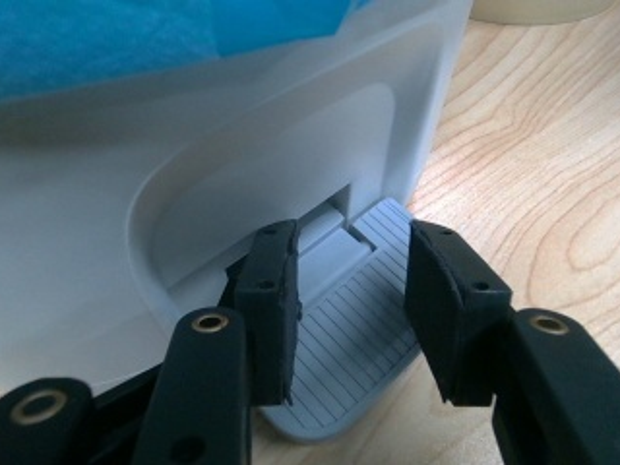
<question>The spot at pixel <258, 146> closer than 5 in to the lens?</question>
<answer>Yep.</answer>
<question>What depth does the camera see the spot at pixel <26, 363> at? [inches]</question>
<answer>3 in.</answer>
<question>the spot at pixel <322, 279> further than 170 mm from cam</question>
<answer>Nope.</answer>
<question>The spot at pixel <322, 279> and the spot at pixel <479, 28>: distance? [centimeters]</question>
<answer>20 cm.</answer>
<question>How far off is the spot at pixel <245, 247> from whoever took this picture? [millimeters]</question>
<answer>89 mm.</answer>
